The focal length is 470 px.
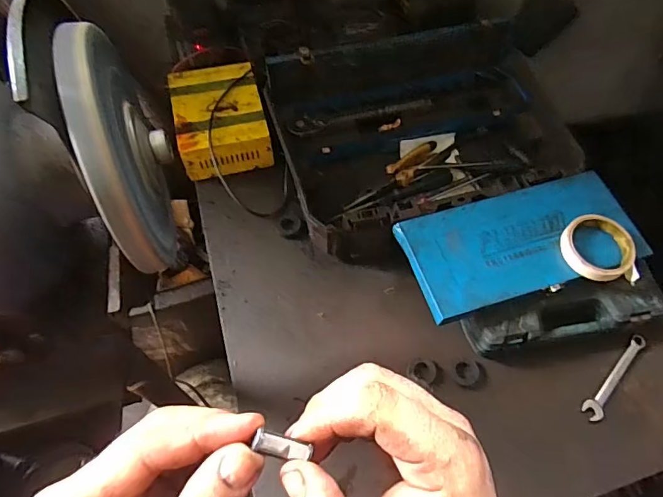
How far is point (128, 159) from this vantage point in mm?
244

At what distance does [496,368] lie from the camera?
0.645 m

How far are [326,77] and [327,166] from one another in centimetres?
14.4

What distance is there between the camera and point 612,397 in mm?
603

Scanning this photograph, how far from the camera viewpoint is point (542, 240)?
62.6 centimetres

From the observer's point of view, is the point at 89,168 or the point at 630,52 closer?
the point at 89,168

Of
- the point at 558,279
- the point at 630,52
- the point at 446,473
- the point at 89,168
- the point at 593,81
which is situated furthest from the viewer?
the point at 593,81

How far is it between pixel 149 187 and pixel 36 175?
54mm

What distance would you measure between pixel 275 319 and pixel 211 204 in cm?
22.2

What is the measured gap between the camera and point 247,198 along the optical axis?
2.507 feet

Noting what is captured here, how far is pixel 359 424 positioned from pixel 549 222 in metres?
0.546

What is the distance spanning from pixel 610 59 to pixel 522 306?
36.46 inches

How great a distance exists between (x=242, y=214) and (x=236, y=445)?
58.9cm

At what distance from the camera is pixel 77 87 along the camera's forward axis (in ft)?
0.713

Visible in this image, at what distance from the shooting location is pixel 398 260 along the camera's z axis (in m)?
0.665

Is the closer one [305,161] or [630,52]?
[305,161]

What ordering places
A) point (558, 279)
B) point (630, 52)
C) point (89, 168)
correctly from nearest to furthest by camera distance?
point (89, 168) < point (558, 279) < point (630, 52)

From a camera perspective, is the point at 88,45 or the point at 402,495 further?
the point at 88,45

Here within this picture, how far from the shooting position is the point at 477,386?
0.636m

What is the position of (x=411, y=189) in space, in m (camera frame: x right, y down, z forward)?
(0.127, -0.093, 0.734)

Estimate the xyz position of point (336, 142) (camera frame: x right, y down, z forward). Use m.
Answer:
(0.010, -0.175, 0.775)

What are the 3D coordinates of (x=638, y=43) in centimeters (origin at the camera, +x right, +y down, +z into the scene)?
(74.2, -49.5, 109.4)

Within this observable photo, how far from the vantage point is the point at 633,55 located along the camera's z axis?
1129mm
